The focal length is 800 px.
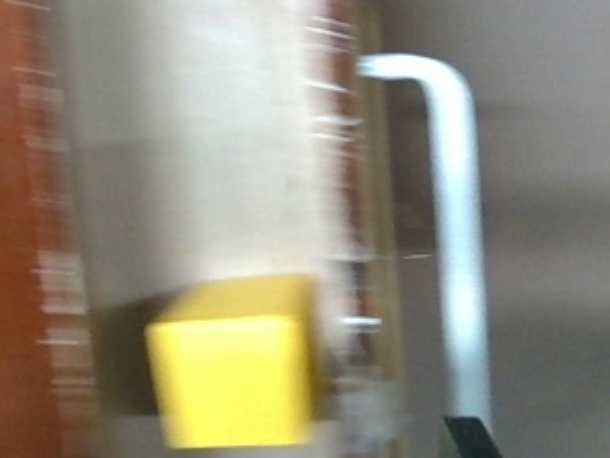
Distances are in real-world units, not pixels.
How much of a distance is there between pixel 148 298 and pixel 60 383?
0.06 metres

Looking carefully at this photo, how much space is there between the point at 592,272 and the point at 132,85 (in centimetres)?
26.3

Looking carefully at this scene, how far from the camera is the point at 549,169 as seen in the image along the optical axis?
415mm

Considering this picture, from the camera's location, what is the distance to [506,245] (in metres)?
0.43

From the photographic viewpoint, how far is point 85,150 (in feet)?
0.95

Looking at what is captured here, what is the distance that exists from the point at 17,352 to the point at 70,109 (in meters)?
0.08

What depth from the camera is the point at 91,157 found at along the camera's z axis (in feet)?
0.95

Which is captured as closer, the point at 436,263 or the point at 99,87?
the point at 99,87

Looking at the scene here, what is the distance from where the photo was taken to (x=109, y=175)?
11.60 inches

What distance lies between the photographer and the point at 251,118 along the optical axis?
0.966ft

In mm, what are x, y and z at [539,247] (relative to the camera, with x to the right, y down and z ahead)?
(122, 9, 427)

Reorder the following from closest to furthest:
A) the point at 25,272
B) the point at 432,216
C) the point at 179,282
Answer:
the point at 25,272 → the point at 179,282 → the point at 432,216

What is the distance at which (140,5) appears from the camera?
0.917 feet

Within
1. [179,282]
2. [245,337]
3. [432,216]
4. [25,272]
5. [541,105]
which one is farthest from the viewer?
[432,216]

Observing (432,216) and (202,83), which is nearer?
(202,83)

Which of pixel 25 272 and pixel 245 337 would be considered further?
pixel 245 337

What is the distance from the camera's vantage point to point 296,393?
0.939 ft

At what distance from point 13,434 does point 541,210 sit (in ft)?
0.91

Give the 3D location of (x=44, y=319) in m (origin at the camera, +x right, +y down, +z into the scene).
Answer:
(-0.084, 0.029, 0.257)

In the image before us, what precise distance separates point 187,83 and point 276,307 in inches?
3.45

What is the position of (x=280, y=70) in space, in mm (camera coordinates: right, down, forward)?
(-9, -58, 289)

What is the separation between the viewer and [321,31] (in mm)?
246

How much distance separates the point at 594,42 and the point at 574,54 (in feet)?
0.04
